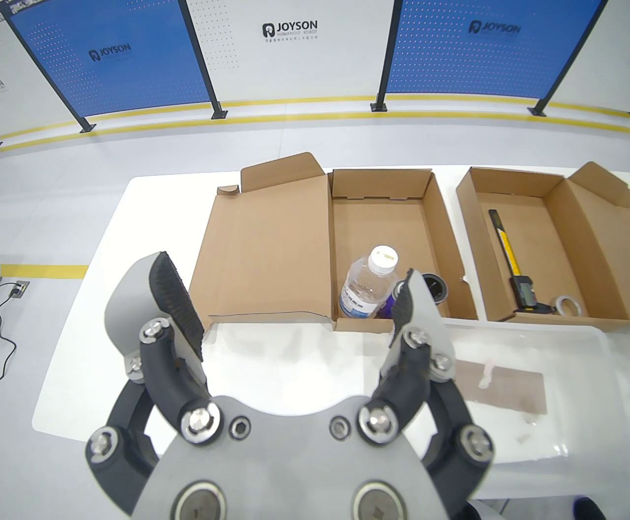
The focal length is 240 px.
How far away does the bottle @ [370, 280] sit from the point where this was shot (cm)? 28.8 cm
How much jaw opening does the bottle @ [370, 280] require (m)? 0.059 m
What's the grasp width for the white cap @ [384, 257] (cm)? 3.1 cm
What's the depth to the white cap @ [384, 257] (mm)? 263 mm
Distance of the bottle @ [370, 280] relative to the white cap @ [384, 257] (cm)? 3.8 cm
